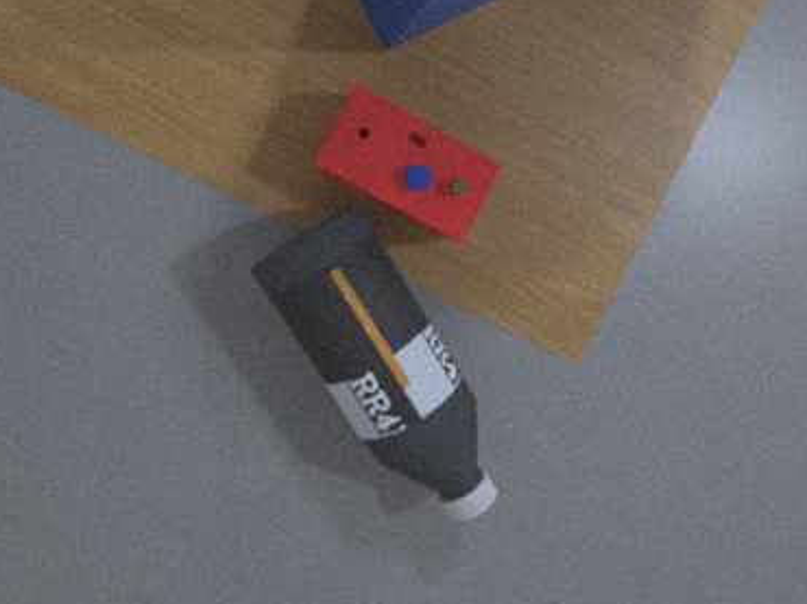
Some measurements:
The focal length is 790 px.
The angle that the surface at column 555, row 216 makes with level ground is 0 degrees.
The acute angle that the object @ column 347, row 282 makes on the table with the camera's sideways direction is 59 degrees.
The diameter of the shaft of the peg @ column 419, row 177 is 1.3 cm.
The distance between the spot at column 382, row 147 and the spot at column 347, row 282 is 7.0 cm.
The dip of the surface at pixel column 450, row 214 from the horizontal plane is 0 degrees.
